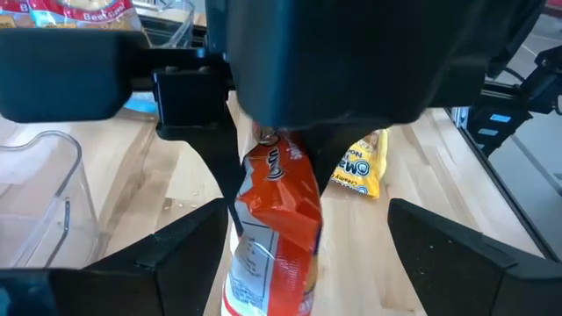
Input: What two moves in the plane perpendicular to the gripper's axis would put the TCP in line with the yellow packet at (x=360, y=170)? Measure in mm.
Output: Shift 84 mm to the right and 76 mm down.
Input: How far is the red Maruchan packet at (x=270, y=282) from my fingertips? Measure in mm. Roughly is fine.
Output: I estimate 32 mm.
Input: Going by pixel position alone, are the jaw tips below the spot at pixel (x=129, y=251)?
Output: No.
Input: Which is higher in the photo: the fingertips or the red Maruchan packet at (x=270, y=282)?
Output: In the photo, the fingertips appear higher than the red Maruchan packet at (x=270, y=282).
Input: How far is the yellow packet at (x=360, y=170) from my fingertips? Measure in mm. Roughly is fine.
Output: I estimate 256 mm.
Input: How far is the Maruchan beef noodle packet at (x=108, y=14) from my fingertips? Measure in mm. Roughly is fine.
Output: I estimate 403 mm.
